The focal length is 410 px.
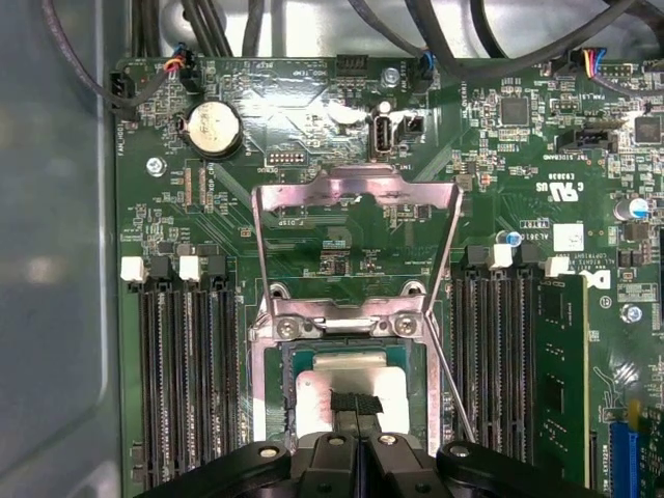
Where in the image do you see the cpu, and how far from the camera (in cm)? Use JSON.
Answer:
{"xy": [320, 386], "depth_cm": 15.2}

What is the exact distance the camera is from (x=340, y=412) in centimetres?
13.4

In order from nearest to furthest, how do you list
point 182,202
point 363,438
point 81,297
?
point 363,438
point 81,297
point 182,202

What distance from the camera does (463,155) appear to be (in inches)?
6.69

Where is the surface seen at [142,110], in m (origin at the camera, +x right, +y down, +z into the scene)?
(-0.075, -0.058, 0.164)

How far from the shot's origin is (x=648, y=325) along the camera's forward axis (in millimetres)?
174

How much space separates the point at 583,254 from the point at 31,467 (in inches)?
8.25

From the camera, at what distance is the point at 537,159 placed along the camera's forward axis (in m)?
0.171

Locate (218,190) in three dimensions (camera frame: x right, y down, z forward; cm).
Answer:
(-4.5, -2.6, 16.5)

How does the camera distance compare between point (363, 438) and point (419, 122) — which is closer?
point (363, 438)

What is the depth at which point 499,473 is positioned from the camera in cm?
8.9

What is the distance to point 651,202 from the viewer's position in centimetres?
17.4

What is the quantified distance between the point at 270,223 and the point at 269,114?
44 millimetres

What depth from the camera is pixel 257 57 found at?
0.545ft

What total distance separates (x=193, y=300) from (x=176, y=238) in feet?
0.085

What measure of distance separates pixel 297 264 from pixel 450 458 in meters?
0.093

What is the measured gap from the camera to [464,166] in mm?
170

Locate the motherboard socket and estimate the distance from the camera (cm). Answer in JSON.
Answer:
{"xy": [272, 374], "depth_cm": 16.5}

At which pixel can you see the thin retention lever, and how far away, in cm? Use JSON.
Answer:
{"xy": [452, 384], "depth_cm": 16.5}
